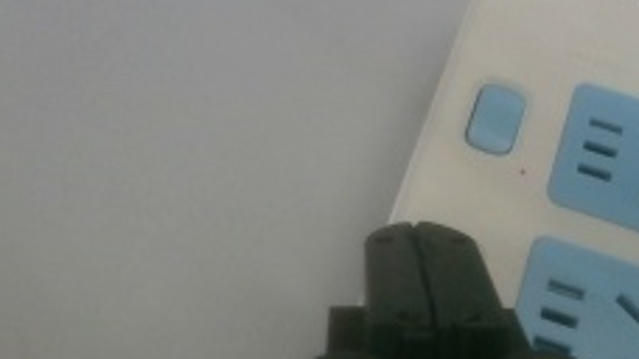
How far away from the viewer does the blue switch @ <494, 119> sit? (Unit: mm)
Around 145 millimetres.
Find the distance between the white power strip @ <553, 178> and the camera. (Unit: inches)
Close to 5.5 inches.
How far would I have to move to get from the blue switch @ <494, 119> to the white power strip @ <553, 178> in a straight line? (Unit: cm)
I get 2.0 centimetres.
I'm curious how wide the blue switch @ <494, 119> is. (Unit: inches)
Something like 0.4 inches.
